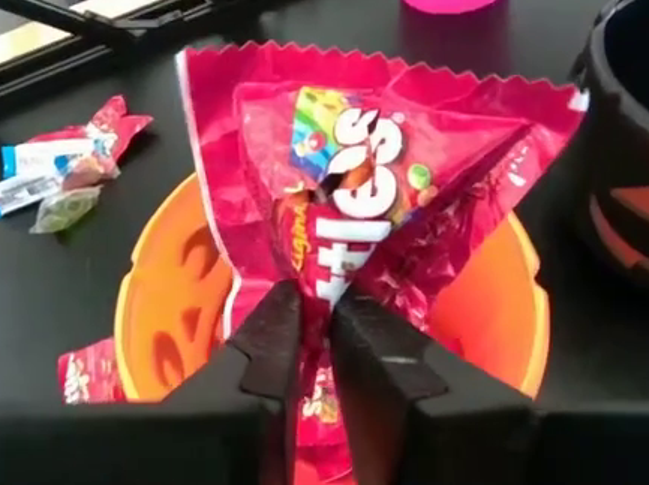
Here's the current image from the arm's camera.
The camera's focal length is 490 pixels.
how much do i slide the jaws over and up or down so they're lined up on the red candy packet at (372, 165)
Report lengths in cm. Right by 0.9cm and up by 3.3cm
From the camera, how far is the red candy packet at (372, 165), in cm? 9.3cm
